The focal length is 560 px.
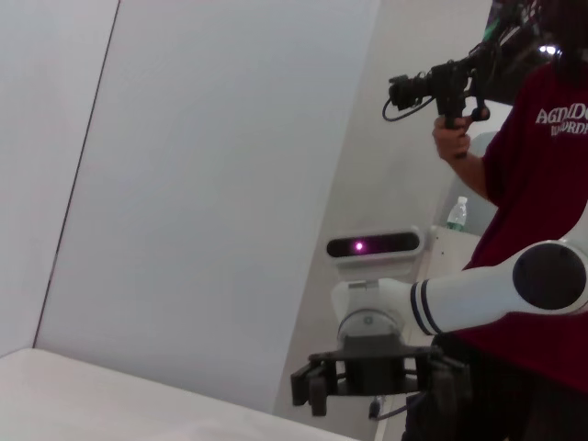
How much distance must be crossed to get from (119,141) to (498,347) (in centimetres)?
78.8

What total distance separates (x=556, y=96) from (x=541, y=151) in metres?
0.105

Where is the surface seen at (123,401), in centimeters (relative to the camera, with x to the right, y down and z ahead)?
(-22.3, 24.1, 76.5)

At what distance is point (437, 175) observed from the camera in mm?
2007

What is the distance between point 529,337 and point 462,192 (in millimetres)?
1280

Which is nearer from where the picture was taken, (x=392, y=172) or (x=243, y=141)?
(x=243, y=141)

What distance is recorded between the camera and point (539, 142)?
3.508 feet

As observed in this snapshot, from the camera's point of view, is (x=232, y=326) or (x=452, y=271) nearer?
(x=232, y=326)

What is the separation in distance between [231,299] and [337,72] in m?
0.408

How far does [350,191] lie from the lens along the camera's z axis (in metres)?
1.981

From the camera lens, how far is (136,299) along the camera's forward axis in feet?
2.942

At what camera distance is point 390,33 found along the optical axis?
1.964 m

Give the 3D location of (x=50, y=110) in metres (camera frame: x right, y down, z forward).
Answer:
(-0.323, -0.154, 0.771)

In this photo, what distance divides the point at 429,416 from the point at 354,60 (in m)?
0.677

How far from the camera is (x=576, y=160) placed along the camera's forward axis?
100.1cm

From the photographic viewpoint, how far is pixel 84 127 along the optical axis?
0.867 metres

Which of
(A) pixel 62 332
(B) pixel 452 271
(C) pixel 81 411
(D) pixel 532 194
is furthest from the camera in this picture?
(B) pixel 452 271

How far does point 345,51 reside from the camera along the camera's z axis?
2.977 ft

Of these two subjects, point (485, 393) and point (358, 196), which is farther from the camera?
point (358, 196)

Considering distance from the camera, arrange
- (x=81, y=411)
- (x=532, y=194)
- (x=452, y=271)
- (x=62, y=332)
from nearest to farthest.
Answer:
(x=81, y=411) < (x=62, y=332) < (x=532, y=194) < (x=452, y=271)

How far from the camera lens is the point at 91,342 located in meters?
0.891

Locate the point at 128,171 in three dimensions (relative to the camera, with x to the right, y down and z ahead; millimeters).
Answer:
(-253, -82, 887)

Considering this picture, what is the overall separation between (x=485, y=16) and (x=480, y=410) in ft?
4.700
